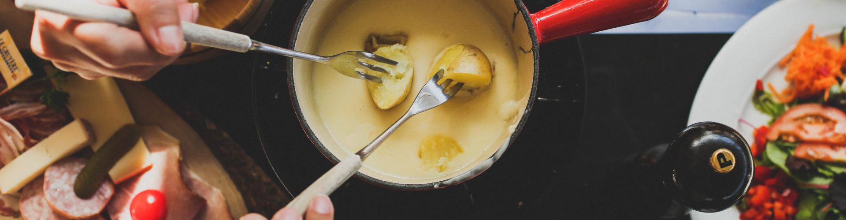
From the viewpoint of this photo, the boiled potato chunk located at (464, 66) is 419 mm away.
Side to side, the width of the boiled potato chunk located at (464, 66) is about 35 mm.
